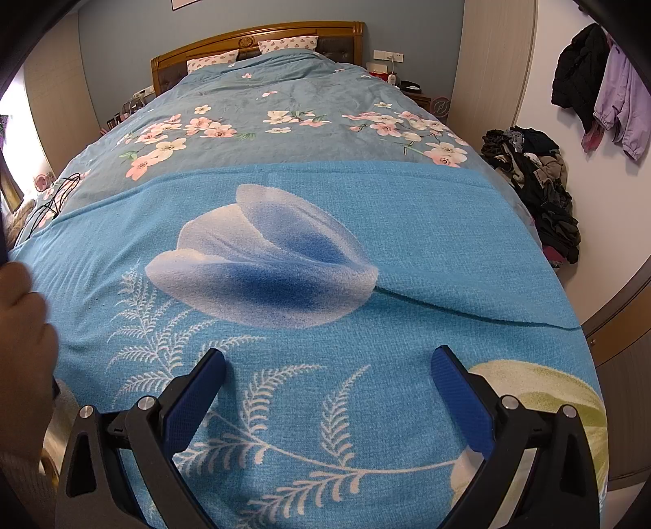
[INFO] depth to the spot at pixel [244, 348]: 0.116 m
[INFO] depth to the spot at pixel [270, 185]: 0.193 m
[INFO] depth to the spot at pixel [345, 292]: 0.126 m
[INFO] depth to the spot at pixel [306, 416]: 0.097 m
